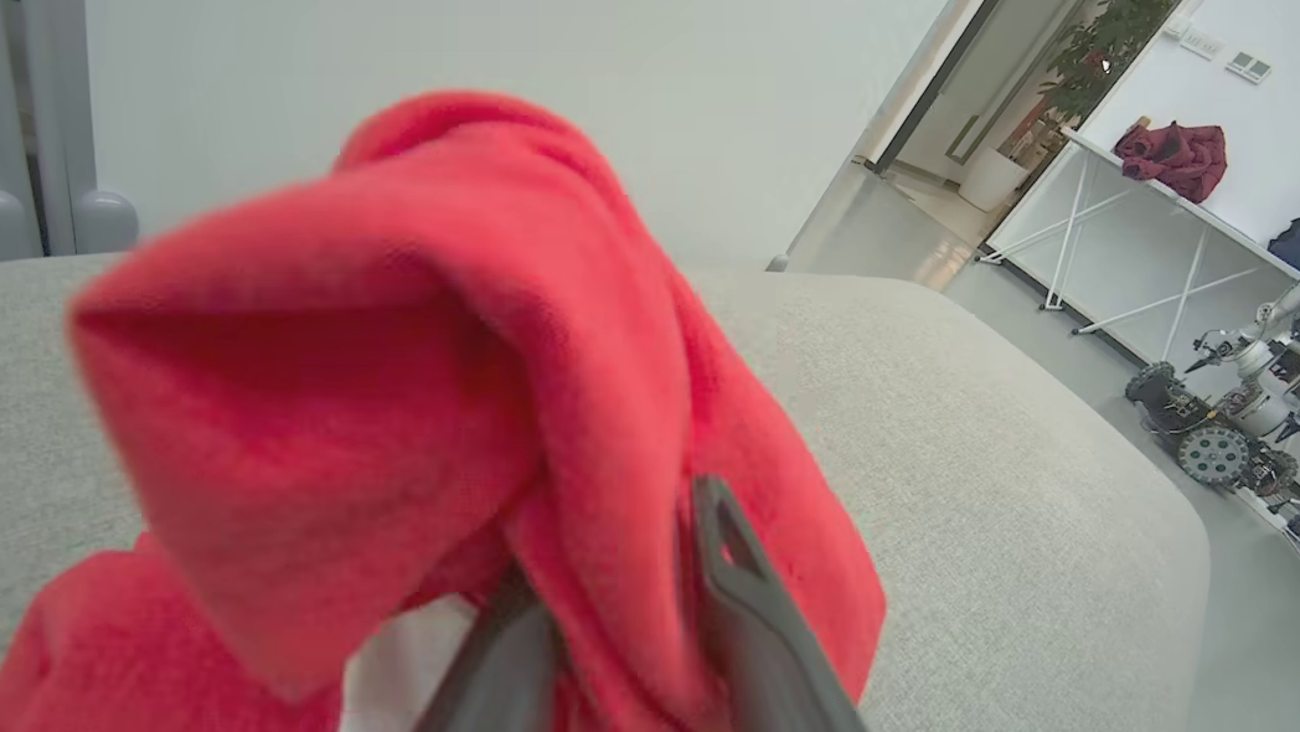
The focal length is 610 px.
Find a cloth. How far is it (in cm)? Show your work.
Pixel: (1171, 153)
Edge pixels: (1168, 186), (1171, 123)
Size in pixels = sqrt((1171 - 1168)^2 + (186 - 123)^2) = 63 px
Real size: about 26.8 cm
Distance from the camera = focal length * real size / size in pixels = 610 * 26.8 / 63 = 259.5 cm
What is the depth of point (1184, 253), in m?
2.715
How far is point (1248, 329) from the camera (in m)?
2.285
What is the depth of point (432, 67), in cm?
53.3
